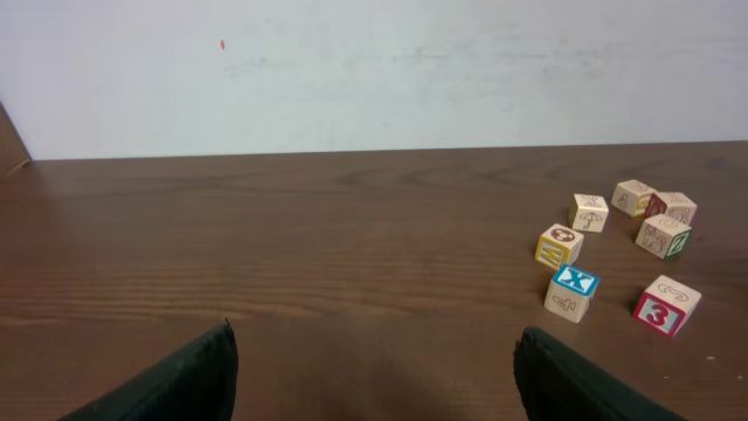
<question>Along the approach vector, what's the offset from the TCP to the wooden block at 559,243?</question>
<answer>227 mm more.</answer>
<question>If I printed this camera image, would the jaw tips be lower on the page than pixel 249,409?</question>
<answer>No.</answer>
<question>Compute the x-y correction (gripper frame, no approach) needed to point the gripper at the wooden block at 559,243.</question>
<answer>Move 166 mm to the right and 106 mm down.</answer>
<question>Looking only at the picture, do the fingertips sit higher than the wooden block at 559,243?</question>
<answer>No.</answer>
